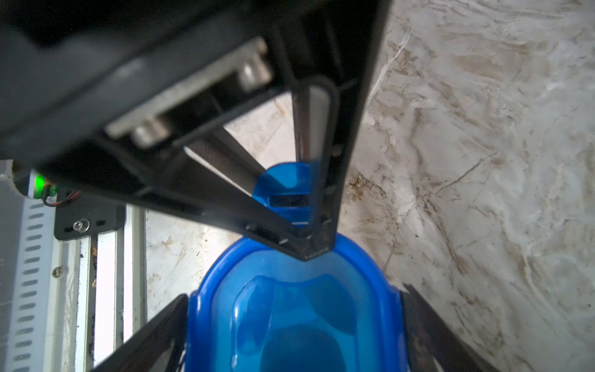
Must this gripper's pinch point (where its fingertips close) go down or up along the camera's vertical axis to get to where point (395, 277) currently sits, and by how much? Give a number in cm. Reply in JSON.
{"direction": "down", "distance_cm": 3.9}

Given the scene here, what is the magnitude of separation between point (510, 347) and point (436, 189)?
0.153 m

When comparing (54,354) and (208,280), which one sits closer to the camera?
(208,280)

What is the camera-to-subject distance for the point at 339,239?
0.086 meters

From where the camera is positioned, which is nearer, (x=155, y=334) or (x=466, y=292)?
(x=155, y=334)

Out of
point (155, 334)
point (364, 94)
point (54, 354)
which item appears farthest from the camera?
point (54, 354)

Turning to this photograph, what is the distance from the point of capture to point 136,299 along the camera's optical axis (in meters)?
0.219

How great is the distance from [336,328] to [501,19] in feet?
1.402

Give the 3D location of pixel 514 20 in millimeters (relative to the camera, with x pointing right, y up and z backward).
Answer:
(302, 208, -283)

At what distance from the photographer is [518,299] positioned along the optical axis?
0.686 feet

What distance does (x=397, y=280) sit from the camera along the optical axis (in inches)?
8.50

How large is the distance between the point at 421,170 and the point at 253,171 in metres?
0.225

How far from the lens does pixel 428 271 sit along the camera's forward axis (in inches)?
8.55

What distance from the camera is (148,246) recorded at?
231mm

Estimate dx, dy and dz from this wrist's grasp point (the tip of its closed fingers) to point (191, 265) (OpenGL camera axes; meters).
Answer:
(-0.111, -0.031, -0.130)

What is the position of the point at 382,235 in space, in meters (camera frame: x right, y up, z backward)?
(0.097, -0.051, -0.226)

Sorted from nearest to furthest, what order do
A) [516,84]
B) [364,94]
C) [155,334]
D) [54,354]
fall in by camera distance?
[364,94]
[155,334]
[54,354]
[516,84]

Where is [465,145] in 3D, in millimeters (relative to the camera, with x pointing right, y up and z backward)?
(204, 43, -246)

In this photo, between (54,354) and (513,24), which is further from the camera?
(513,24)

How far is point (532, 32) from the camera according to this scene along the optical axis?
0.914 feet

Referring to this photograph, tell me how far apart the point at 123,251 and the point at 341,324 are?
256mm

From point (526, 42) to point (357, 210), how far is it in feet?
1.037

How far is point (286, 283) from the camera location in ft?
0.273

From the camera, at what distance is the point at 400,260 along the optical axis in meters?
0.220

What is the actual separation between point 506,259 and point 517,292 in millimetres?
30

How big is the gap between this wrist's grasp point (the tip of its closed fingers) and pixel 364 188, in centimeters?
17.1

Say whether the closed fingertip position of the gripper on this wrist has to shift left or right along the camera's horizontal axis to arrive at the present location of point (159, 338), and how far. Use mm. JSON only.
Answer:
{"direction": "left", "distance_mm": 47}
